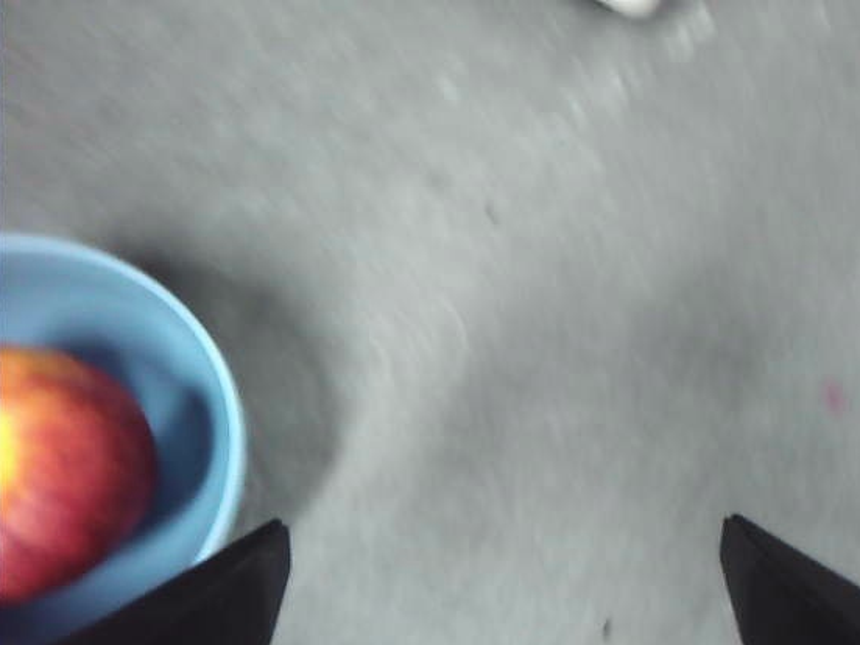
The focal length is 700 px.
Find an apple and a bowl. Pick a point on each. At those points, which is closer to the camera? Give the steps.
Apple: at (66, 469), depth ≈ 17.6 cm
Bowl: at (169, 391), depth ≈ 23.3 cm
Comparison: 17.6 < 23.3
Closer: apple
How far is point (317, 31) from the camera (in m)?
0.28
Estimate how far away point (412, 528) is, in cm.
25.1
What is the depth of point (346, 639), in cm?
24.1
